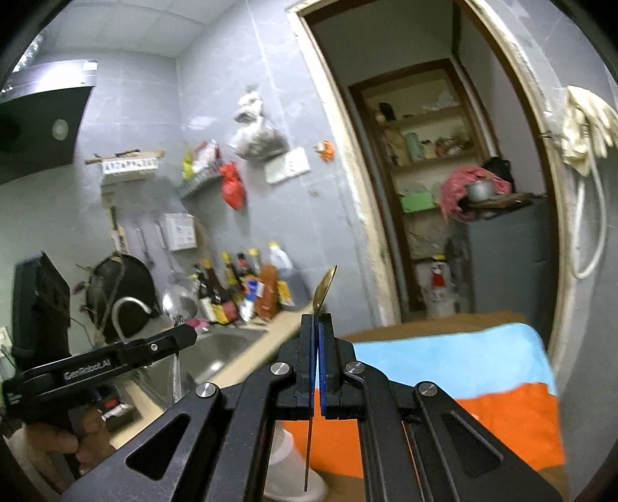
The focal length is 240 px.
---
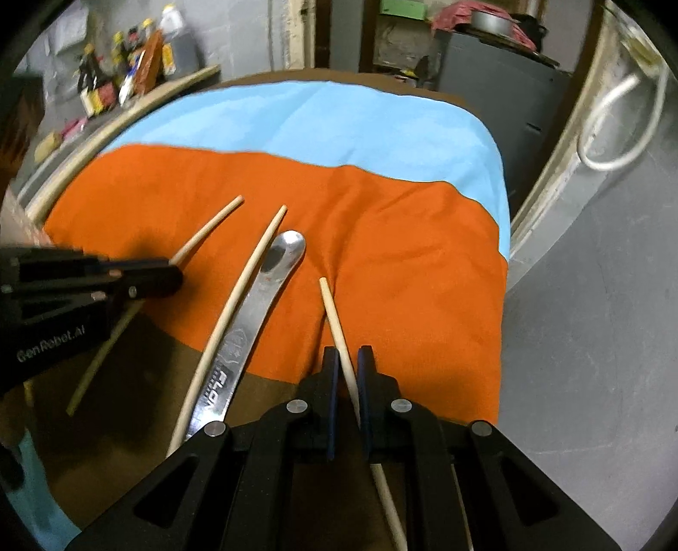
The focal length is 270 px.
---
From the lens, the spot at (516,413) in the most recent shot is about 57.7cm away.
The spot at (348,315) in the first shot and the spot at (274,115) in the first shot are 78.9cm apart.
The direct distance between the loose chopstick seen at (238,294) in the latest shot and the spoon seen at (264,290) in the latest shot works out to 1.4cm.
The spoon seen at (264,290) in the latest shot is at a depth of 13.9cm.
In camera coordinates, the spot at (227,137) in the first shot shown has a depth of 87.6cm.
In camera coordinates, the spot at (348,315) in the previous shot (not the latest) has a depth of 85.1cm.
